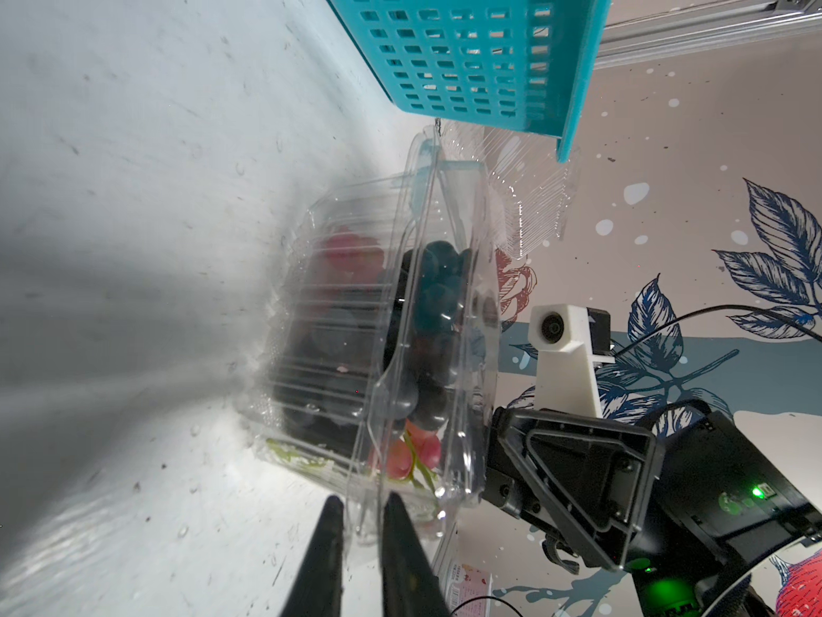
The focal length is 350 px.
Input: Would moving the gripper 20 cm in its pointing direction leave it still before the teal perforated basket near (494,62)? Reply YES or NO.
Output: NO
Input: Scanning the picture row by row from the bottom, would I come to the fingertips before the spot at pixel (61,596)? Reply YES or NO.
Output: NO
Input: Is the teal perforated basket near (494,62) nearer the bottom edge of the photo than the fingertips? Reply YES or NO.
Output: NO
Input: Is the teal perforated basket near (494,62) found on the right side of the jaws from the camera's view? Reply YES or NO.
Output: YES
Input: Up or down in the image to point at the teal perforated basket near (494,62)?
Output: Up
